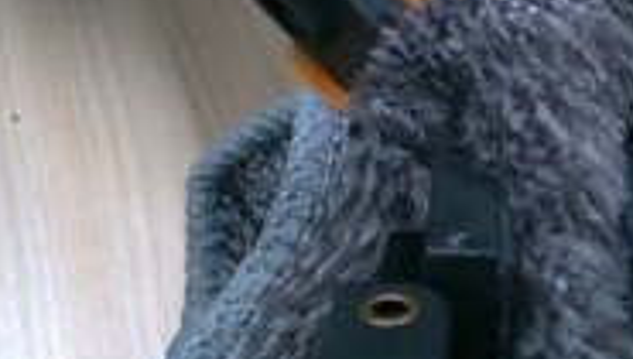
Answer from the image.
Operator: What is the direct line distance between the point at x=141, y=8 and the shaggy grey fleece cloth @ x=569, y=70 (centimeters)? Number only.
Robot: 20.0
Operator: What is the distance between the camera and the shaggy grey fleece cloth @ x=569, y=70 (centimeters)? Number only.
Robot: 8.4
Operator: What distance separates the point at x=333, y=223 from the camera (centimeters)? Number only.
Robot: 9.4
